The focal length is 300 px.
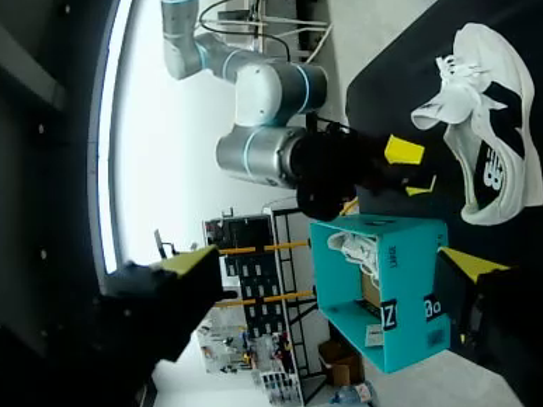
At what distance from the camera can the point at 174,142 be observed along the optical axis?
10.400ft

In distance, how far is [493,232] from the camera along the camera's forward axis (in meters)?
0.369

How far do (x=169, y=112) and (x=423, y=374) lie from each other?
11.591ft

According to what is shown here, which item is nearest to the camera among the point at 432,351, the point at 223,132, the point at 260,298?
the point at 432,351

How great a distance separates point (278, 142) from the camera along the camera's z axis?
419 mm

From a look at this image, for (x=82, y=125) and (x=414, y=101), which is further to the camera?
(x=82, y=125)

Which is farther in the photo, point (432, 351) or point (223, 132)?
point (223, 132)

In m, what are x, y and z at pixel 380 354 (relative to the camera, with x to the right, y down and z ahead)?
(0.210, 0.329, 0.536)

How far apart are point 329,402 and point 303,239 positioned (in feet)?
6.595

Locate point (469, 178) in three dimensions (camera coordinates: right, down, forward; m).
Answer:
(0.259, -0.024, 0.327)

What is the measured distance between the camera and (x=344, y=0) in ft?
7.267

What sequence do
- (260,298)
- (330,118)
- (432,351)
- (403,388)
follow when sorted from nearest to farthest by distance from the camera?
(432,351) < (403,388) < (260,298) < (330,118)

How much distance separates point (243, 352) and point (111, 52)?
12.716 feet

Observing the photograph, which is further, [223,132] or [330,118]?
[223,132]

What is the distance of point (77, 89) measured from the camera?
9.039ft

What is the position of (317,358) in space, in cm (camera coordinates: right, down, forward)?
(50.1, 204.4, 344.8)

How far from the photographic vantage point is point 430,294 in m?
0.474

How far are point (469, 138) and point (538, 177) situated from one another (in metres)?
0.119

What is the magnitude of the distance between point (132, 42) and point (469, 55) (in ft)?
12.687

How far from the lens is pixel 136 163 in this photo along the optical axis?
122.61 inches

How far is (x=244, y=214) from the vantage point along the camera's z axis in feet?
10.820

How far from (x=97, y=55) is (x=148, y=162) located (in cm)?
145.8

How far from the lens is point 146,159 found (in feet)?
10.268
